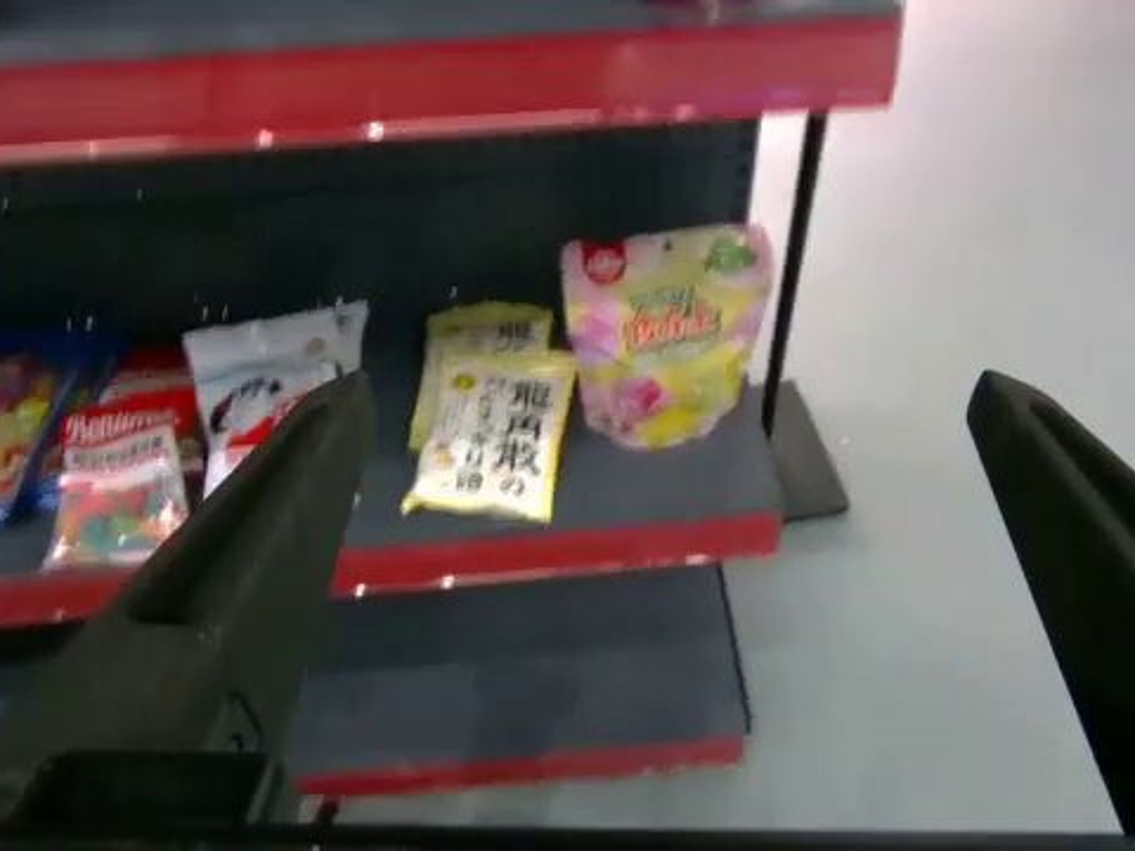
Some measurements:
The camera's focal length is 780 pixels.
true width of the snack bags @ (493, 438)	117 mm.
